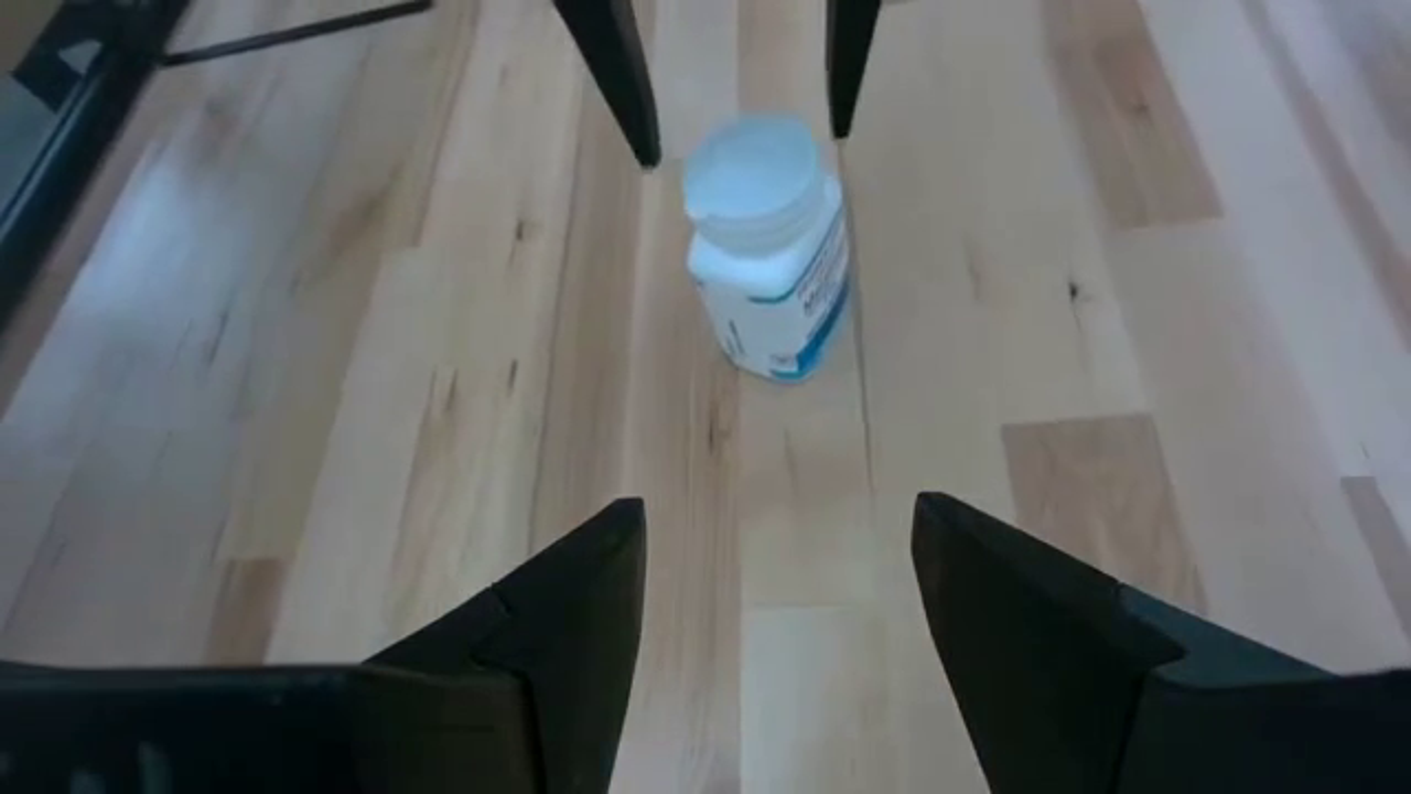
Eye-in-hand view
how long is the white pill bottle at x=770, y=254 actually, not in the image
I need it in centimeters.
8.7 centimetres

